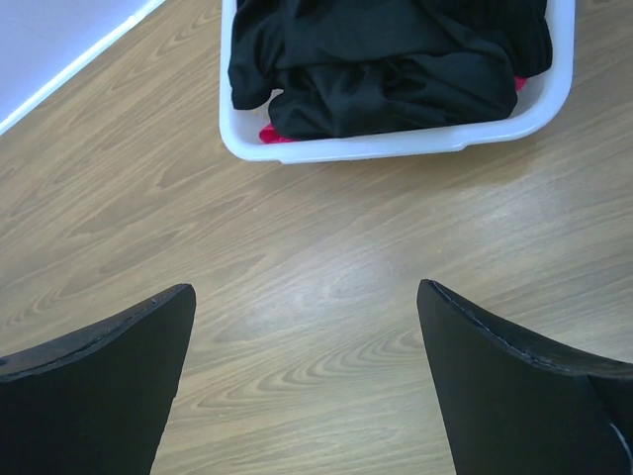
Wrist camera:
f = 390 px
- Could you estimate how far the point at (429, 217) is from the camera? Report lengths in mm. A rough figure will do. Digits only.
= 366
- Give me the depth of the point at (306, 373). Report lengths in mm. A rough figure will do. Digits only.
= 409
- Estimate how far the point at (57, 143) lies from the point at (306, 373) in the physical scene. Report lengths in mm. A rough figure will do. Digits only.
= 509
